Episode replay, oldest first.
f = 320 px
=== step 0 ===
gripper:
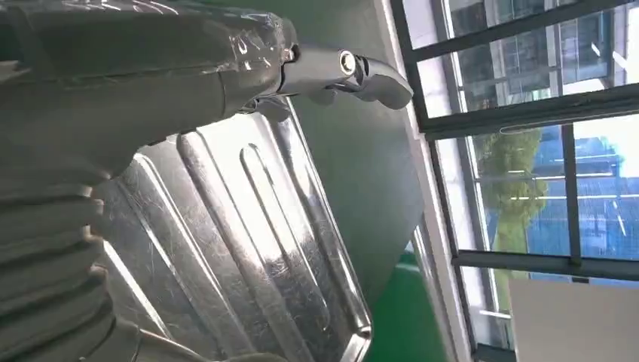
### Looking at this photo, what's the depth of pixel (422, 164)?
2.71 m

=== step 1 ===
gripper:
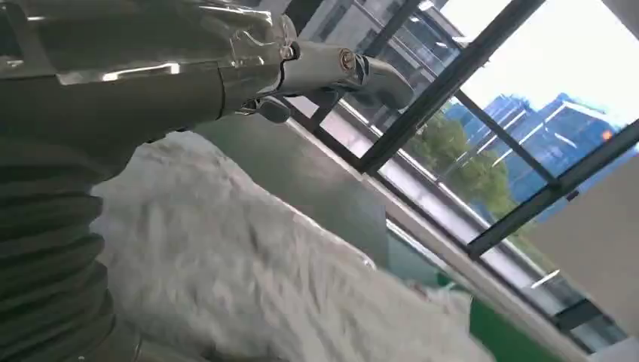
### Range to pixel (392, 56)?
2.27 m

